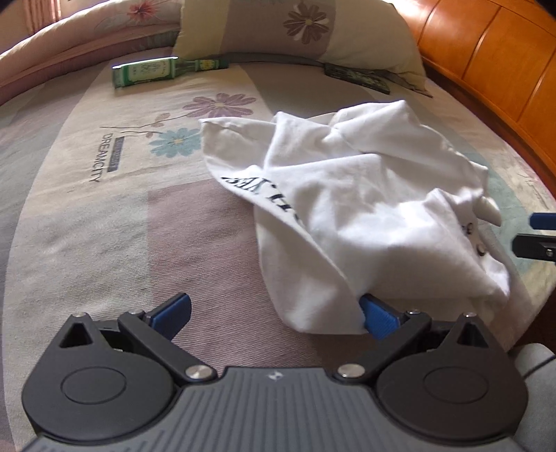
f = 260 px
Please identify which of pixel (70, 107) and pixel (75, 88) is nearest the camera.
pixel (70, 107)
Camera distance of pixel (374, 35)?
18.4 inches
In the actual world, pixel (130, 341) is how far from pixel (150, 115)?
14.2 inches
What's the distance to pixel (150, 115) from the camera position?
12.9 inches
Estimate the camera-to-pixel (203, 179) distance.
10.0 inches
